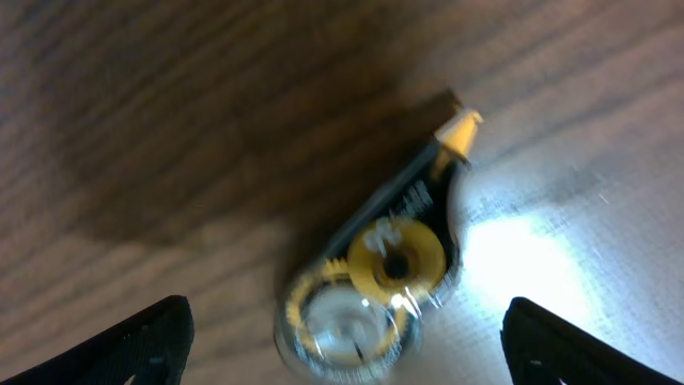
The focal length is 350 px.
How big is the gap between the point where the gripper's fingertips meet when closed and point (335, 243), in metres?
0.021

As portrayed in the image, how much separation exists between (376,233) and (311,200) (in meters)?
0.025

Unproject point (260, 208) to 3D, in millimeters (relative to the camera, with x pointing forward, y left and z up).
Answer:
(111, 27, -5)

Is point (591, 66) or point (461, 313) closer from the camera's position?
point (591, 66)

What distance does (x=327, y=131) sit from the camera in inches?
4.04

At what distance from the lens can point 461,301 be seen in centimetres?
12.0

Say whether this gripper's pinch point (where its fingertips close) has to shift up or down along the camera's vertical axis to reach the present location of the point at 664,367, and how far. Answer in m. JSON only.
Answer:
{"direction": "down", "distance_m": 0.030}

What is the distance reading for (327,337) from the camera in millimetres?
108

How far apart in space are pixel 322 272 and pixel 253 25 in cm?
7.3

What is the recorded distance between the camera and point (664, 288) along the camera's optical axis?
116 millimetres

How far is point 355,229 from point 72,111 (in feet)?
0.303

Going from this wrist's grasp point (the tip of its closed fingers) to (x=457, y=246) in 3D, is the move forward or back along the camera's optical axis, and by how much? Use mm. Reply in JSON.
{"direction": "forward", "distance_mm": 18}

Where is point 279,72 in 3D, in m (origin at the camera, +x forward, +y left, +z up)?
(0.098, 0.018, 0.034)

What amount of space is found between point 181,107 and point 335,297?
0.238 feet

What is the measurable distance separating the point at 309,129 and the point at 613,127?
0.089m

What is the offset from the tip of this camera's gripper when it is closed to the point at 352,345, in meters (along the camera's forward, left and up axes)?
(0.015, -0.003, -0.015)

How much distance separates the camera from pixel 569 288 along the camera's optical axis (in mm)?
117

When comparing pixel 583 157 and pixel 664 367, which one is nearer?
pixel 583 157

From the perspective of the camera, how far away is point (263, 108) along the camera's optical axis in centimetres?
10.1

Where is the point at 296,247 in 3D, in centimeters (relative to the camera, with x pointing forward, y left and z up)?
(11.5, 1.6, -1.8)

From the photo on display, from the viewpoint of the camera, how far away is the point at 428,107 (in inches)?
3.92

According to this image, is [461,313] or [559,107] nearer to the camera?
[559,107]

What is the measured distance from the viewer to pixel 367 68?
97mm

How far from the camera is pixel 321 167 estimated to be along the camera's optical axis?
106 millimetres

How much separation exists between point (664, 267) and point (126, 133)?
0.178 m
